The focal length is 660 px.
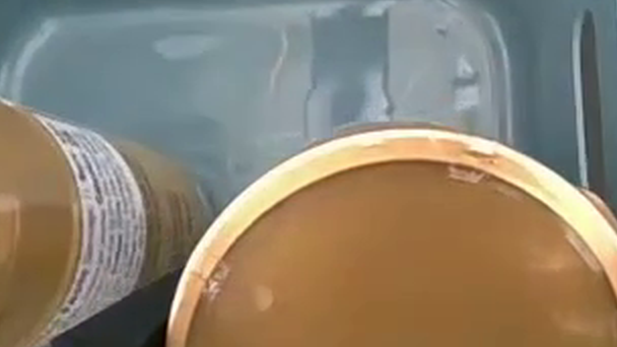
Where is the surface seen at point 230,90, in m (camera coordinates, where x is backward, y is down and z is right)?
(-0.226, -0.028, -0.026)

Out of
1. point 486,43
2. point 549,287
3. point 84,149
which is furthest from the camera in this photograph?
point 486,43

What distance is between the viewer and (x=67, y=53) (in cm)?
23.9

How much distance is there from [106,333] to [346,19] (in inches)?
6.40

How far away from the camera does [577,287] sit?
0.250 ft

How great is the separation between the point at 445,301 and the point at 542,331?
0.01 metres

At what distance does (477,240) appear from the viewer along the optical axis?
78 millimetres

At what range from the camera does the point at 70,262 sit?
0.457ft

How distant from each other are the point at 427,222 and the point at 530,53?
0.13 meters

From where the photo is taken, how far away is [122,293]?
0.17 meters

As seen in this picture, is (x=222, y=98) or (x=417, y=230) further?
(x=222, y=98)

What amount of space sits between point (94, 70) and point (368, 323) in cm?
18.5

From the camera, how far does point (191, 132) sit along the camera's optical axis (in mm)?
227

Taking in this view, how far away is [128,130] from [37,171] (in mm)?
102

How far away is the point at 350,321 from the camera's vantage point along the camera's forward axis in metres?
0.08

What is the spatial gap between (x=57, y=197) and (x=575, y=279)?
100 mm

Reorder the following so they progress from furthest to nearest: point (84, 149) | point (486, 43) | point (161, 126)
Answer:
point (161, 126) > point (486, 43) > point (84, 149)

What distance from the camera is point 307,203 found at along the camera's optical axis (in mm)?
81

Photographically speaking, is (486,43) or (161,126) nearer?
(486,43)

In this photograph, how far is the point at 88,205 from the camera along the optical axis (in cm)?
14.3

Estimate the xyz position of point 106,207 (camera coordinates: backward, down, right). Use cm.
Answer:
(-15.0, 0.8, -4.5)

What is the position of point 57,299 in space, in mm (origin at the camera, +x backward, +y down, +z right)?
(-140, 26, -52)

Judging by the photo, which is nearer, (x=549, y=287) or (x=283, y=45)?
(x=549, y=287)
